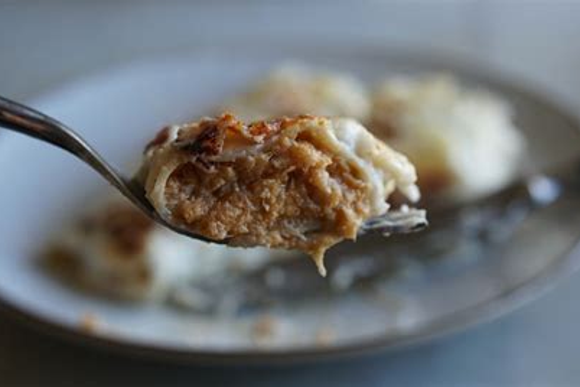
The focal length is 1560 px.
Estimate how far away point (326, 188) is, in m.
0.33
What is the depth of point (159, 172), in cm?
32.4
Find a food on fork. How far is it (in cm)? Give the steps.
Pixel: (273, 181)
Edges: (137, 175), (414, 184)
Size in the image = √((414 - 137)² + (184 - 175)²) = 277 px
Actual size ≈ 5.8 cm
Depth = focal length × actual size / size in the image = 1560 × 5.8 / 277 = 32.7 cm
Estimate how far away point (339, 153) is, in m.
0.33
